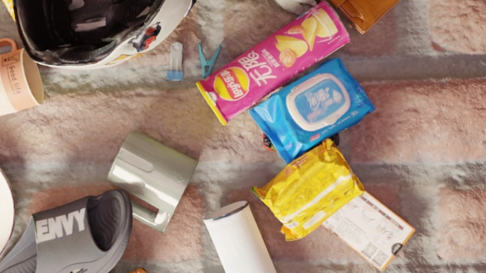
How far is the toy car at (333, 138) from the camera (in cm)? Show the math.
Opposite edges: (261, 142), (339, 142)
True size across the line of sight ≈ 10.9 cm
Apparent size = 339 - 261 = 78 px
Focal length ≈ 770 px
Distance = focal length * true size / apparent size = 770 * 10.9 / 78 = 107.6 cm
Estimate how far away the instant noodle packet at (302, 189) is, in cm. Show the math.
Opposite edges: (274, 215), (348, 165)
True size across the line of sight ≈ 12.0 cm
Apparent size = sqrt((348 - 274)^2 + (215 - 165)^2) = 89 px
Distance = focal length * true size / apparent size = 770 * 12.0 / 89 = 103.8 cm
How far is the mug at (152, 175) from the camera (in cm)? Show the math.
Opposite edges: (172, 148), (137, 220)
True size across the line of sight ≈ 11.1 cm
Apparent size = sqrt((172 - 137)^2 + (220 - 148)^2) = 80 px
Distance = focal length * true size / apparent size = 770 * 11.1 / 80 = 106.8 cm
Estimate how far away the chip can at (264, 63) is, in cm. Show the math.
Opposite edges: (208, 104), (339, 18)
True size across the line of sight ≈ 21.7 cm
Apparent size = sqrt((339 - 208)^2 + (104 - 18)^2) = 157 px
Distance = focal length * true size / apparent size = 770 * 21.7 / 157 = 106.4 cm
